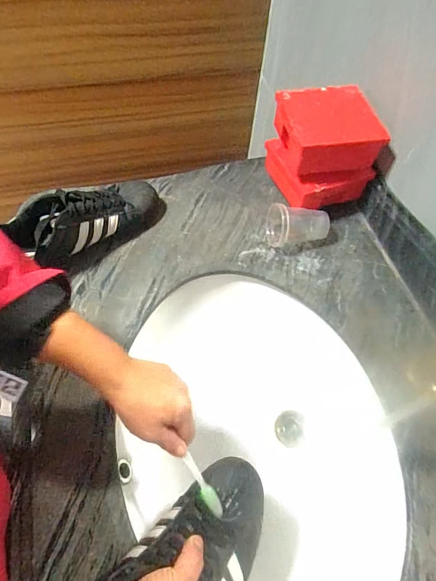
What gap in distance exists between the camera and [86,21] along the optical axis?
0.79m

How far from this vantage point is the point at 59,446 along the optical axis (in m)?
0.44

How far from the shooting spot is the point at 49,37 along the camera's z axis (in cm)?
80.1

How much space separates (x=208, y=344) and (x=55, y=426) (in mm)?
279

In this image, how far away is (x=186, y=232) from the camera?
619 millimetres

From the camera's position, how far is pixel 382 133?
535 millimetres

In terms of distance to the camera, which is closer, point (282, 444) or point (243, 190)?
point (282, 444)

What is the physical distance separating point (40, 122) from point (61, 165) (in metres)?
0.14

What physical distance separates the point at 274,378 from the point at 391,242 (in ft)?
0.99

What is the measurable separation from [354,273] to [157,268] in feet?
1.04

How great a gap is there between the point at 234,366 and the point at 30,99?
2.685ft

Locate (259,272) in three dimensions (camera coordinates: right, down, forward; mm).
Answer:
(67, -28, 582)

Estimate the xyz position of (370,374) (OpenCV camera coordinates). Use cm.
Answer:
(21.0, 11.6, 49.9)

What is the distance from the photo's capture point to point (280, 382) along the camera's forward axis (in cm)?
63.3

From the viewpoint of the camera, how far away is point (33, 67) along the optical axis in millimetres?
842

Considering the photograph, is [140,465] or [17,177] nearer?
[140,465]

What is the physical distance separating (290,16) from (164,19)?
1.001ft

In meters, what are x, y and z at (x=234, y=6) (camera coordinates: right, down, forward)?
(0.038, -0.667, 0.853)

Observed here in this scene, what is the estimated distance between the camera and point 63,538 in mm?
391

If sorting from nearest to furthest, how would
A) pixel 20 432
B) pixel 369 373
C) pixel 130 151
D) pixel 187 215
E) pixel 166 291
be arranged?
pixel 20 432 → pixel 369 373 → pixel 166 291 → pixel 187 215 → pixel 130 151

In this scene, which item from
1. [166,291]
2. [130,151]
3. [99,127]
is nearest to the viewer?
[166,291]

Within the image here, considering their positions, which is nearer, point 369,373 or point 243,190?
point 369,373

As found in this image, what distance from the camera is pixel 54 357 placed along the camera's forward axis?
0.34 m
